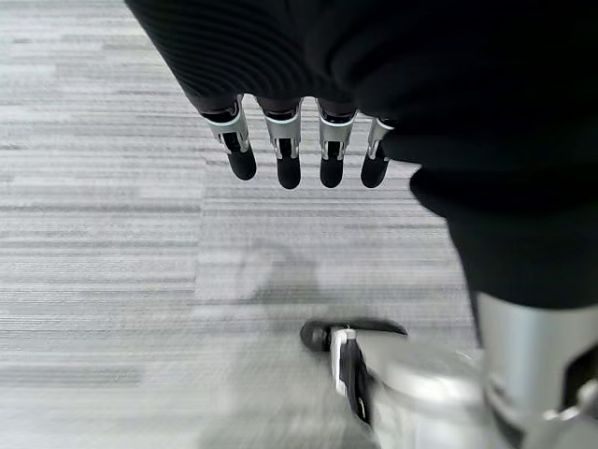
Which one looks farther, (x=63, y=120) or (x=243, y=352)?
(x=63, y=120)

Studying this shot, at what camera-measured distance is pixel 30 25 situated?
2.141 feet

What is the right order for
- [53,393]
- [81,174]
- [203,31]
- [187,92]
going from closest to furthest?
[203,31]
[187,92]
[53,393]
[81,174]

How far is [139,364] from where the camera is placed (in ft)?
1.628

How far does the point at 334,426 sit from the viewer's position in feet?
1.610

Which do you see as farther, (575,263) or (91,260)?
(91,260)

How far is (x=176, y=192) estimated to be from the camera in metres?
0.570

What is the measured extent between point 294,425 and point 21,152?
28.80 inches

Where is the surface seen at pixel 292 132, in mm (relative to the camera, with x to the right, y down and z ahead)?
(-7, -57, 153)

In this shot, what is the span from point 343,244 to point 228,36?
0.505 m

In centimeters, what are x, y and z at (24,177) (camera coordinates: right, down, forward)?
(-54.3, -12.4, 56.4)

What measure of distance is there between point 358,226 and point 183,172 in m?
0.361

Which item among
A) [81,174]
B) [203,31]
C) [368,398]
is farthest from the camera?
[81,174]

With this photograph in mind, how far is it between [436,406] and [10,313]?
67.4 cm

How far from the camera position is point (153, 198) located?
0.565 m

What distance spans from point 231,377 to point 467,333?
0.425 meters

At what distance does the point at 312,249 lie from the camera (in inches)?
21.89

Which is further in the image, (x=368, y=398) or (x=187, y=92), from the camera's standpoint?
(x=368, y=398)

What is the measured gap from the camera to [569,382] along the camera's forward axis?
0.121 m

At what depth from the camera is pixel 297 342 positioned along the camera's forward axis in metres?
0.517

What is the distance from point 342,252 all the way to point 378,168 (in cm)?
39.1

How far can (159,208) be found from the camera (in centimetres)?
56.2

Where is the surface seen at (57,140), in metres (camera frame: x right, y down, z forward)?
(-0.496, -0.201, 0.585)
